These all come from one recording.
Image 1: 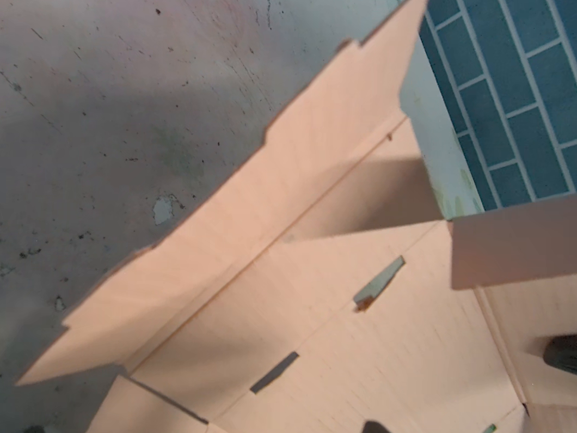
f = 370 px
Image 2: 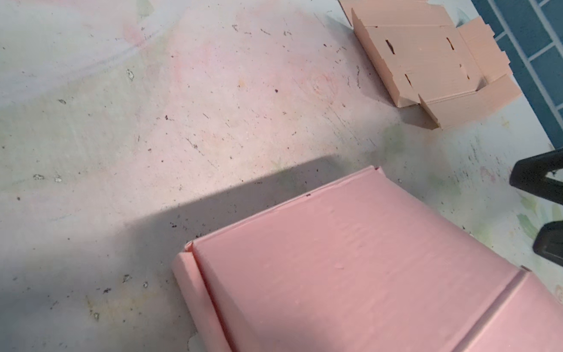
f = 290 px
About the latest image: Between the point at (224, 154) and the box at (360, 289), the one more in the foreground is the box at (360, 289).
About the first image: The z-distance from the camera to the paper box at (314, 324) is 12.4 cm.
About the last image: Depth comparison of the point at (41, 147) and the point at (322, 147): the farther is the point at (322, 147).
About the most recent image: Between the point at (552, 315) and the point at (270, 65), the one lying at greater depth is the point at (270, 65).
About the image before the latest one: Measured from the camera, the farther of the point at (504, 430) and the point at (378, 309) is the point at (504, 430).
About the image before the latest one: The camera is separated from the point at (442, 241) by 13.5 cm.
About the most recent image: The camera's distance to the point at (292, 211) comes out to 16.3 cm.
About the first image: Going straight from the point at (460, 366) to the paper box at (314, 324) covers 8.6 cm.
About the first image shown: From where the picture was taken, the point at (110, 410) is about 9.1 cm away.
